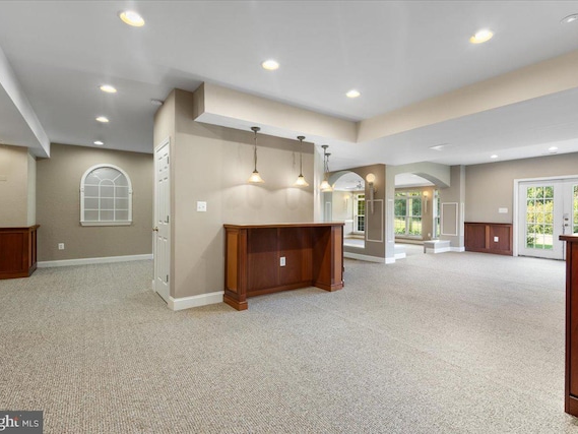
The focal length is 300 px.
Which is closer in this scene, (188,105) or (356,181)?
(188,105)

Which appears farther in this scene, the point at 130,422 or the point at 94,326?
the point at 94,326

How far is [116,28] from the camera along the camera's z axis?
8.24 feet

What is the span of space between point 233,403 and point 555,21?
11.9ft

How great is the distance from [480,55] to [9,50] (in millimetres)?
4361

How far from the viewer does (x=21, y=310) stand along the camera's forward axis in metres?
3.69

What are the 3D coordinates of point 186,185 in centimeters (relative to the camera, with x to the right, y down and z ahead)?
(-127, -39, 379)

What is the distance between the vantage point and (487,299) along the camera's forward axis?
409 centimetres

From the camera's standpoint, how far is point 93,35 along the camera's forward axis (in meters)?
2.60

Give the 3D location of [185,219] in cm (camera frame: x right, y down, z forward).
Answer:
(-128, 3, 379)

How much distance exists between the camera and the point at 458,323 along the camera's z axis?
3204mm

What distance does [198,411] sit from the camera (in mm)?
1824

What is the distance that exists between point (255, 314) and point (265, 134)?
8.30 ft

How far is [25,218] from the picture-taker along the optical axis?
5.68 m

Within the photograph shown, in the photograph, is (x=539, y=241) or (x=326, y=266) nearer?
(x=326, y=266)

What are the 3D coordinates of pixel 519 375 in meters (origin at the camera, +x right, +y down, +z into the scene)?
(1.70, 1.16, 2.17)

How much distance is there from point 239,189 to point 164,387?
2.68 metres

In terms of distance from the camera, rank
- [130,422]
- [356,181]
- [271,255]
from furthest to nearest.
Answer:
1. [356,181]
2. [271,255]
3. [130,422]

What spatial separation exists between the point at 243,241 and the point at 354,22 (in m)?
2.52

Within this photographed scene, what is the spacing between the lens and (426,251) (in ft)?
29.3

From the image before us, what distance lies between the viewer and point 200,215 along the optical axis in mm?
3917

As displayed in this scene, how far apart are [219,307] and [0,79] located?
10.2ft

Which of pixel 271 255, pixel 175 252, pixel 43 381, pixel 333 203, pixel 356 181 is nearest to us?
pixel 43 381
